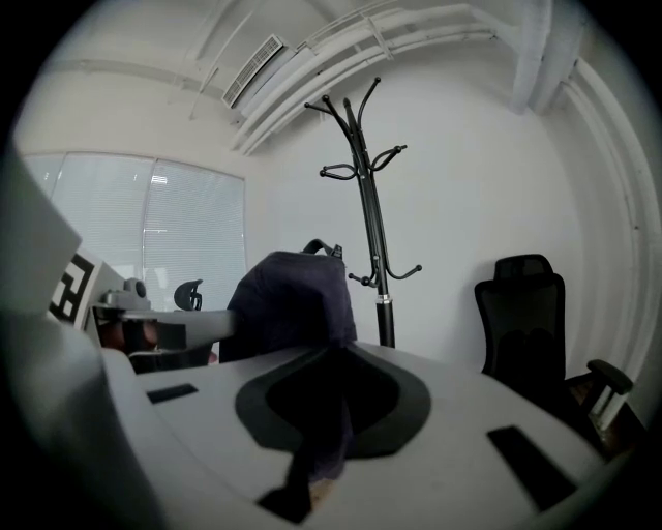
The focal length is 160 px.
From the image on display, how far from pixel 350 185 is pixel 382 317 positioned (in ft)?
3.588

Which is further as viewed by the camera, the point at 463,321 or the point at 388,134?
the point at 388,134

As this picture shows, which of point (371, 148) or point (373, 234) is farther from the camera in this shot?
point (371, 148)

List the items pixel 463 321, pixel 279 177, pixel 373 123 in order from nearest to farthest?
pixel 463 321, pixel 373 123, pixel 279 177

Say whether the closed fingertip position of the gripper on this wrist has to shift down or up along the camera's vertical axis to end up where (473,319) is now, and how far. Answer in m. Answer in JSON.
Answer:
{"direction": "down", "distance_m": 0.287}

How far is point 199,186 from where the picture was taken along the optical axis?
1.326 meters

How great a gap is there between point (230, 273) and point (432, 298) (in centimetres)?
190.1

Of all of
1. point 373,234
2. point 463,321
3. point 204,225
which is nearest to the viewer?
point 373,234

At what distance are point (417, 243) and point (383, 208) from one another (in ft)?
1.121

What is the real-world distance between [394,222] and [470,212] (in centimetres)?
48.2

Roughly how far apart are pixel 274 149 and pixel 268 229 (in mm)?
1166

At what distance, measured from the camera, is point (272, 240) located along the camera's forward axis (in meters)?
1.771

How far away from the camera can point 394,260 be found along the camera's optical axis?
102.2 cm

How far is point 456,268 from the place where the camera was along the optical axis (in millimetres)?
794

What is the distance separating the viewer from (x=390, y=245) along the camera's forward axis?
1035 millimetres

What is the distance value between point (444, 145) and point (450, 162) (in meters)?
0.135

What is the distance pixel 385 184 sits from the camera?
1.021 metres

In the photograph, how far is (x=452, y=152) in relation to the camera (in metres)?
0.736

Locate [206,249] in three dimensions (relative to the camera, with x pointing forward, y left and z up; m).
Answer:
(1.382, 1.355, 0.139)

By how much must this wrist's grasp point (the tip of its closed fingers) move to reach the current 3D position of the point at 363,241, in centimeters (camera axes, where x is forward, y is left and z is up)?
(104.1, -22.7, 21.3)

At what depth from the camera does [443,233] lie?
832 millimetres

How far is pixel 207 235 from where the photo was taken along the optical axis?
1398 millimetres

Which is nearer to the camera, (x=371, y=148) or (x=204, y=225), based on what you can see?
(x=371, y=148)

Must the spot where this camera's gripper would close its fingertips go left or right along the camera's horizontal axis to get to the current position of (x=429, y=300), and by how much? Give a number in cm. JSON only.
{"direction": "right", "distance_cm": 61.7}

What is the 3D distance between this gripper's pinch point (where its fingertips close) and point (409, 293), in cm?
101.2

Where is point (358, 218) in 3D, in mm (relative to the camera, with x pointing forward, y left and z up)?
(1164, -186, 339)

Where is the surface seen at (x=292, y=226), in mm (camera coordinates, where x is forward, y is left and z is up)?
(1584, 440, 388)
